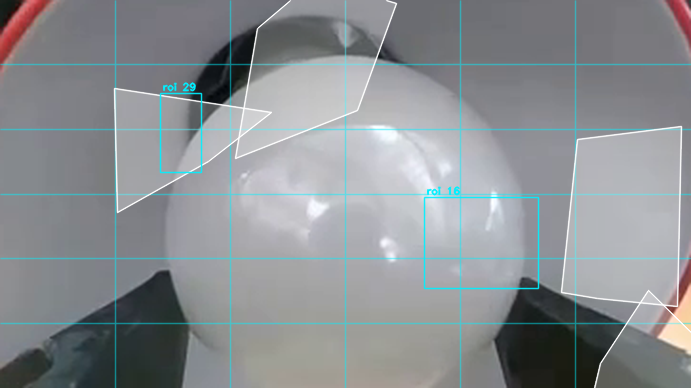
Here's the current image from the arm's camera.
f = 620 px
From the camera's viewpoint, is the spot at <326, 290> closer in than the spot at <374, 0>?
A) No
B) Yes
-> B
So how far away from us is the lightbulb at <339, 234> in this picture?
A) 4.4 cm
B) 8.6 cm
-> B
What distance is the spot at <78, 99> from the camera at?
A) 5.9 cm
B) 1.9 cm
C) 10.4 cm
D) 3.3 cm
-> C
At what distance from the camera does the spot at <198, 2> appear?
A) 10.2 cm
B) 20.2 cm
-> A
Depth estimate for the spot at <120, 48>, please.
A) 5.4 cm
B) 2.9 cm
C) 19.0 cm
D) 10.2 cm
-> D
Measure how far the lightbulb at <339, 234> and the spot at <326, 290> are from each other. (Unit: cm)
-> 0.8 cm.
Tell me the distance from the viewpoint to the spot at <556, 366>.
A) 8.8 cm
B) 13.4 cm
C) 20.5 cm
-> A
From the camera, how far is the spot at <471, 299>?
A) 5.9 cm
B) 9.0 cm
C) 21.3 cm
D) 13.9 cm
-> B
